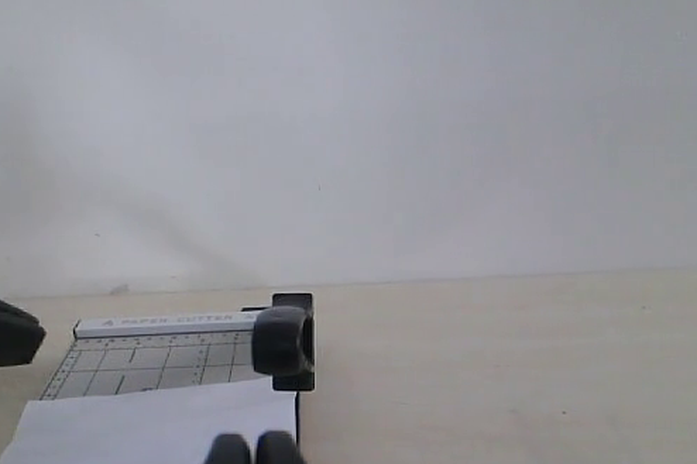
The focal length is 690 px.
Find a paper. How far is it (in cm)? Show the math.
Location: (83, 449)
Endpoints: (1, 458), (295, 426)
Apparent size = sqrt((295 - 1)^2 + (458 - 426)^2) = 296 px
Real size: about 18.2 cm
Depth = focal length * real size / apparent size = 690 * 18.2 / 296 = 42.4 cm
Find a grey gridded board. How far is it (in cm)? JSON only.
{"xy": [155, 353], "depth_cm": 52.8}
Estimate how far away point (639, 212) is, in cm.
63.3
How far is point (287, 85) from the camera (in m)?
0.61
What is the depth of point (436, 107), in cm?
60.5
